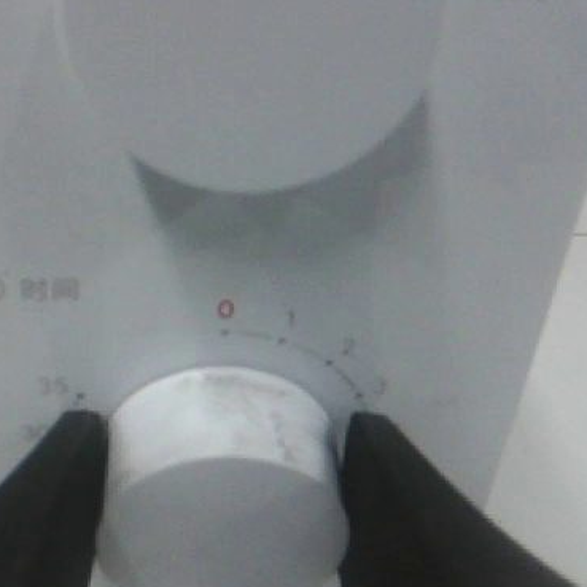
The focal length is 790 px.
My fingers vs the round button at [247, 46]: how far apart, left to right? Right 0.2 cm
up or down in the cam view to aim at the round button at [247, 46] Up
